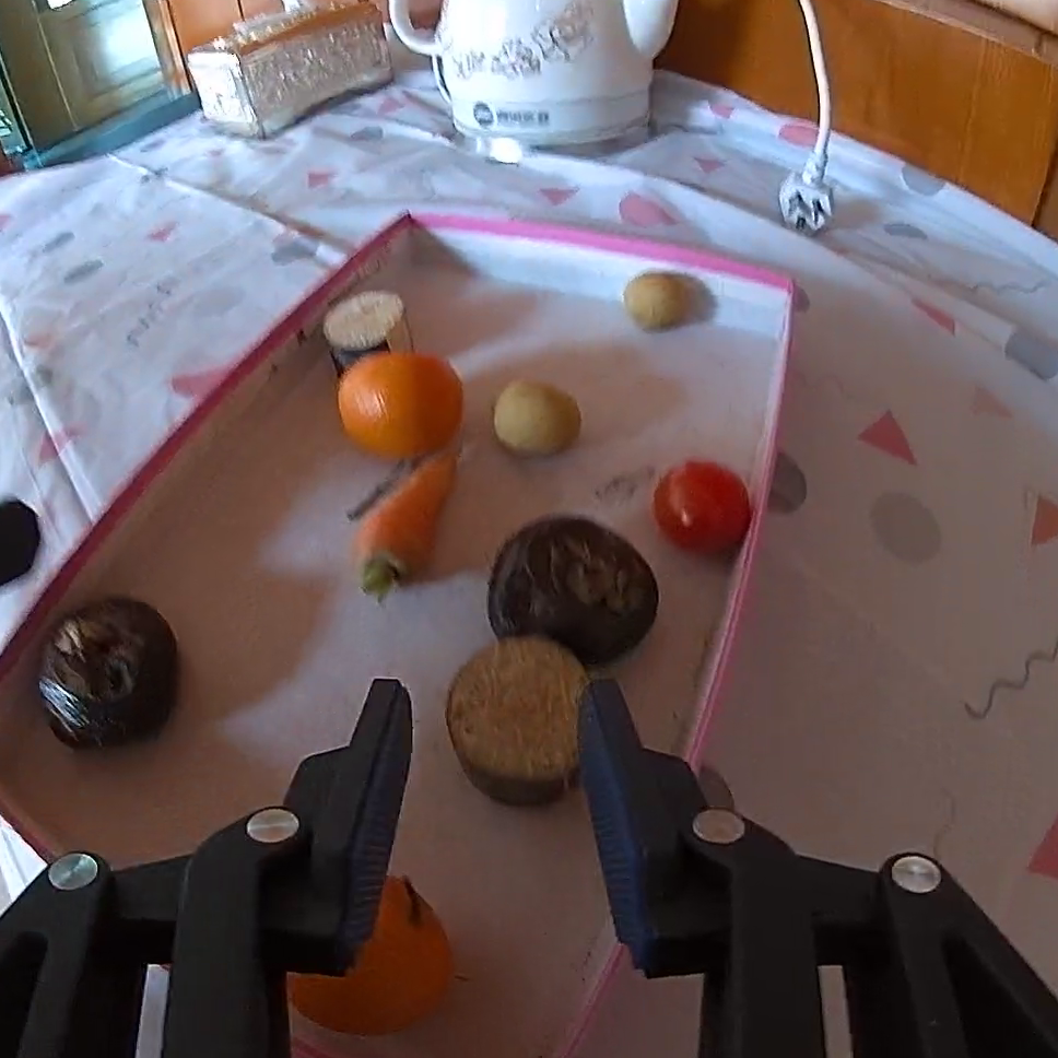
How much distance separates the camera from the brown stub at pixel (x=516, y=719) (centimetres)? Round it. It's roughly 15 centimetres from the lens.
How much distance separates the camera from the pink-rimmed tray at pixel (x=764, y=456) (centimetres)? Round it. It's roughly 19 centimetres from the lens.
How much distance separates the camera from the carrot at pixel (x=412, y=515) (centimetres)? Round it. It's roughly 20 centimetres from the lens.
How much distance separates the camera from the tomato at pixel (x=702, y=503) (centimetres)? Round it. It's roughly 19 centimetres from the lens.
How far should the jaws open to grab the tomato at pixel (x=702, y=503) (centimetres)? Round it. Probably around 3 centimetres.
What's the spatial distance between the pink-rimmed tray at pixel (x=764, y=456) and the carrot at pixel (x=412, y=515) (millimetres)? I get 108 millimetres.
